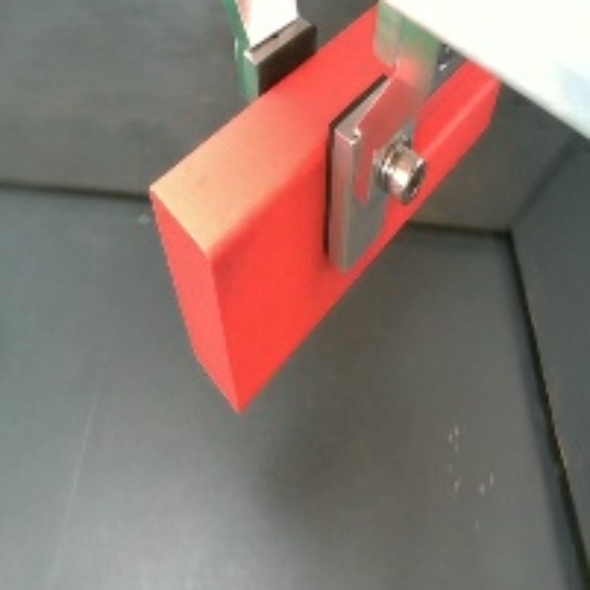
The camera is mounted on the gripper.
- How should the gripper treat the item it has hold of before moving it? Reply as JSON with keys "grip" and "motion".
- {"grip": "keep both jaws pressed on its opposite flat faces", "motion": "move slowly and keep it clear of the walls"}
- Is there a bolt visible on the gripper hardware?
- Yes, one is visible.
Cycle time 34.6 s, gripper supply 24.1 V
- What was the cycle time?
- 34.6 s
- I'm trying to figure out if the surface at 538,462 or the surface at 174,148 is closer to the camera. Which?
- The surface at 538,462
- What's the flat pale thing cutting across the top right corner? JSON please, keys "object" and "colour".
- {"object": "flat panel, probably part of the gripper or its mount", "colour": "white"}
- Okay, how far behind the block at 250,242 does the surface at 227,48 sit?
- 17.6 cm
